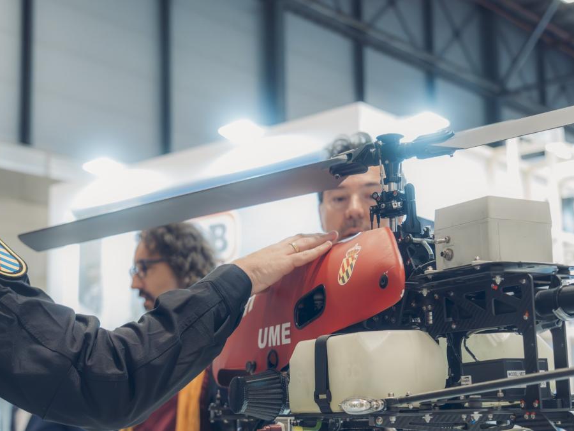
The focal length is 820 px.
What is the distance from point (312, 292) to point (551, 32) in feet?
47.5

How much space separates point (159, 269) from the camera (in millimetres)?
3659

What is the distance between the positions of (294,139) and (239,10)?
6004 millimetres

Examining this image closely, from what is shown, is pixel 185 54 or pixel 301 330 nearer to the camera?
pixel 301 330

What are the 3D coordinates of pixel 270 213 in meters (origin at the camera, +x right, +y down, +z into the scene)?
(-0.09, -0.01, 4.76)

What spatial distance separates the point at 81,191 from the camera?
598cm

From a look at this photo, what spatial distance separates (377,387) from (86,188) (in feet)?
15.0

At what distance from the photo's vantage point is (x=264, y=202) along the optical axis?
2.43 metres

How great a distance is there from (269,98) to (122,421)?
886 centimetres

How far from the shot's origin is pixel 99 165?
18.9ft

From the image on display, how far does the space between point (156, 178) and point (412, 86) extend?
803cm

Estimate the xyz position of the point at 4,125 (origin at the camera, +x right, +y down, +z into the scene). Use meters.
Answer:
(-2.73, -0.87, 7.86)

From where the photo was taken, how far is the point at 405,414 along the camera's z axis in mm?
1719

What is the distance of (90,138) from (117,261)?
341cm

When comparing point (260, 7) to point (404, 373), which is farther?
point (260, 7)

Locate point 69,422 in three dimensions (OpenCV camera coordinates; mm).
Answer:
(-434, 413, 1633)

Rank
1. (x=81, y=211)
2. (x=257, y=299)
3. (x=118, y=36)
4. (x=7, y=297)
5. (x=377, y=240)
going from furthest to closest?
1. (x=118, y=36)
2. (x=81, y=211)
3. (x=257, y=299)
4. (x=377, y=240)
5. (x=7, y=297)

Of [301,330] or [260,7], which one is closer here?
[301,330]

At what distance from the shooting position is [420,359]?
69.3 inches

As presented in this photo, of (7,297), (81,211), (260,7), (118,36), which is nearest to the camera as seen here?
(7,297)

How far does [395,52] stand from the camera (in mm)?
12619

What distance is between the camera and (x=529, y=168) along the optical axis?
4913 millimetres

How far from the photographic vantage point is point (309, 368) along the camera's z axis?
1.92m
